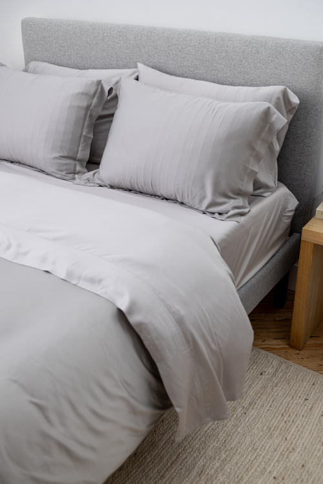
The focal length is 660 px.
The distance from the camera to the gray pillow seen at (186,148) is 2.50 meters.
The depth at the bed leg seen at (281,292) is 2.98 meters.
Depth-wise, of pixel (65,146) and pixel (99,275), the nearer is pixel (99,275).
In this photo, of pixel (220,366) and pixel (315,53), the more distant one is pixel (315,53).
